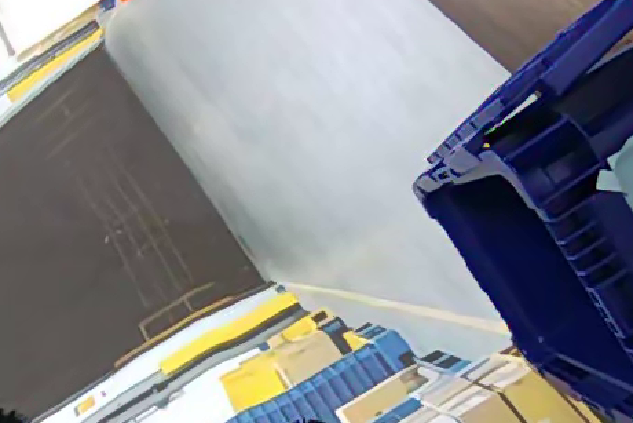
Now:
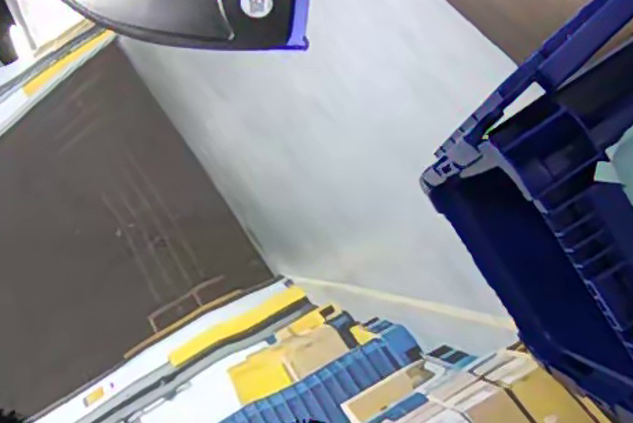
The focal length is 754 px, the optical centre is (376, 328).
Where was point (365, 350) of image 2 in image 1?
[358, 356]
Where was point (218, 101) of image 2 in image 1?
[206, 106]
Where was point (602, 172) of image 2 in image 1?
[604, 181]
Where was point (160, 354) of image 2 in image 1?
[151, 362]
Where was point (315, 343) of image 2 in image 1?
[308, 349]
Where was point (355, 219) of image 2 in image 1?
[346, 224]
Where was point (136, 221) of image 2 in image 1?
[124, 227]
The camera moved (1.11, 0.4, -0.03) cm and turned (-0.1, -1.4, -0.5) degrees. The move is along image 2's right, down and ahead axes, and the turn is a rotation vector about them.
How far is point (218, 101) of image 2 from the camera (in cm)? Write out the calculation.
Same point in image 1: (206, 106)
Lens distortion: small
Without the rotation = (206, 106) rotated by (0.1, 1.4, 0.5) degrees = (227, 104)
Disparity in x = 227 − 218 = 9 px, too small to triangulate
Depth ≈ 90.5 cm
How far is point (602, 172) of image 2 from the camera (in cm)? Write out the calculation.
Same point in image 1: (604, 181)
Lens distortion: small
Without the rotation = (604, 181) rotated by (0.1, 1.4, 0.5) degrees = (626, 181)
Disparity in x = 626 − 602 = 24 px
Pixels from centre = 626 − 376 = 250 px
Depth = (focal length × move right − pixels from centre × move ahead) ÷ disparity = (754 × 1.11 − 250 × (-0.03)) ÷ 24 = (836.94 − (-7.5)) ÷ 24 = 844.44 ÷ 24 = 35.2 cm
